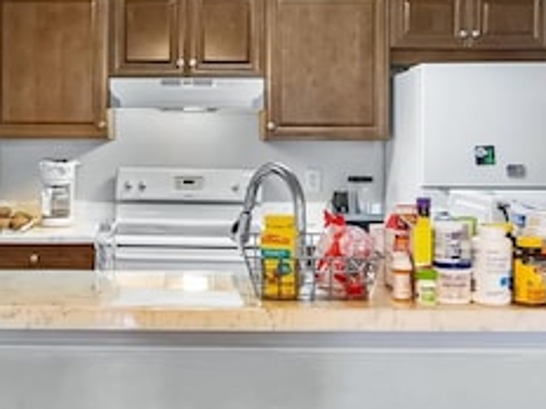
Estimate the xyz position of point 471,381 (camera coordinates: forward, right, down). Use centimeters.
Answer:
(200, 41, 37)

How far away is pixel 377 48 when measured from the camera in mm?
4642

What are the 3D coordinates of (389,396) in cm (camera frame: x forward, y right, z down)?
(199, 24, 40)

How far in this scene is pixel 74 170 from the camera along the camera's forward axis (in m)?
4.77

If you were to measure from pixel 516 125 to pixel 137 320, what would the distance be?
281 centimetres

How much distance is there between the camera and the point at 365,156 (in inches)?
198

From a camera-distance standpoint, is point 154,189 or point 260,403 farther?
point 154,189

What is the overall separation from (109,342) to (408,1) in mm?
3179

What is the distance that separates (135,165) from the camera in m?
4.93

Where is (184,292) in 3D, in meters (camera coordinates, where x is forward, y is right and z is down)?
(1.97, -0.19, 0.19)

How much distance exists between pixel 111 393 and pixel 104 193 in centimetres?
309

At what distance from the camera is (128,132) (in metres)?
4.94

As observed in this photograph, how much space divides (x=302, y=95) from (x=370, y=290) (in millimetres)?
2783

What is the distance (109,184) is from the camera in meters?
4.94

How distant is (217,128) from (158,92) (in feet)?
1.74

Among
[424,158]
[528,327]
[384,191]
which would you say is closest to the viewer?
[528,327]

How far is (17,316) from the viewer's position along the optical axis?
1.73 metres

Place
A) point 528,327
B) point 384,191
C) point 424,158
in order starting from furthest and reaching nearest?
point 384,191 > point 424,158 > point 528,327

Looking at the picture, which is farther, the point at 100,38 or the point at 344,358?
the point at 100,38

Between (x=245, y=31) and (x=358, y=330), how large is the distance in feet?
9.85

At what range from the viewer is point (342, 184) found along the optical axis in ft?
16.5

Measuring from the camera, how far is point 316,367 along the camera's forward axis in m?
1.96

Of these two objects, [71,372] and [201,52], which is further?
[201,52]
